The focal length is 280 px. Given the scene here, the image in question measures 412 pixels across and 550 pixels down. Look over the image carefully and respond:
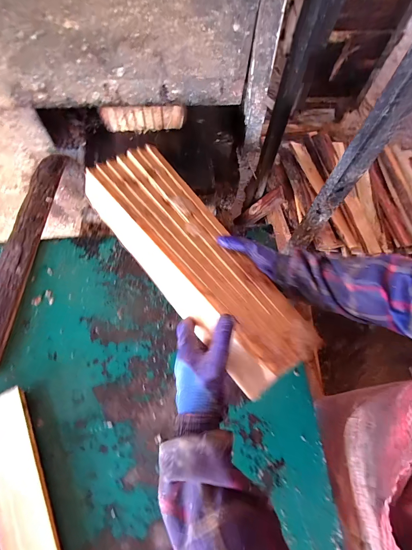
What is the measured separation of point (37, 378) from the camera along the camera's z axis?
472mm

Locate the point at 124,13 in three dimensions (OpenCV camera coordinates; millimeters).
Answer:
(-133, -428, 460)

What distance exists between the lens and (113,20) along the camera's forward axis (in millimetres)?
469

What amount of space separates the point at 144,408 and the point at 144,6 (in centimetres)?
65.9

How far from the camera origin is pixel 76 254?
0.590 m

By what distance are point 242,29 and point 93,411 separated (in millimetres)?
708

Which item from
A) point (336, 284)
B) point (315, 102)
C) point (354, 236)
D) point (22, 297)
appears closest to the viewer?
point (336, 284)

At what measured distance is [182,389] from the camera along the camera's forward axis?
324 millimetres

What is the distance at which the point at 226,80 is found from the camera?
57.3 cm

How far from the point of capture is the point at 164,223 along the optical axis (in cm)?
48.9

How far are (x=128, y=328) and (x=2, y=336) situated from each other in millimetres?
217

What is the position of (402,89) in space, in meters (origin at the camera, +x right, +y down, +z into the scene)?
(0.294, -0.277, 0.420)

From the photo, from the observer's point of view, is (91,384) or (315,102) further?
(315,102)

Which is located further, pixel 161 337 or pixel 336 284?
pixel 161 337

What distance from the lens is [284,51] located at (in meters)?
2.085

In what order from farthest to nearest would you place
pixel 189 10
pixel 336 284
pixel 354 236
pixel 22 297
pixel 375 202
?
pixel 375 202 > pixel 354 236 > pixel 22 297 > pixel 189 10 > pixel 336 284

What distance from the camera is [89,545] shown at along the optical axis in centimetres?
39.3

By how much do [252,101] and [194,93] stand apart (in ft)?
0.419

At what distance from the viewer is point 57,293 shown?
0.549 m

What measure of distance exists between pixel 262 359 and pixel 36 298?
1.466 ft

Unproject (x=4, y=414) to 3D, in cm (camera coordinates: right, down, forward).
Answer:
(-31.8, 22.0, 44.3)

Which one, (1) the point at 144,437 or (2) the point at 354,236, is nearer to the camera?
(1) the point at 144,437

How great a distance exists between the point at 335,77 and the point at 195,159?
1.570m
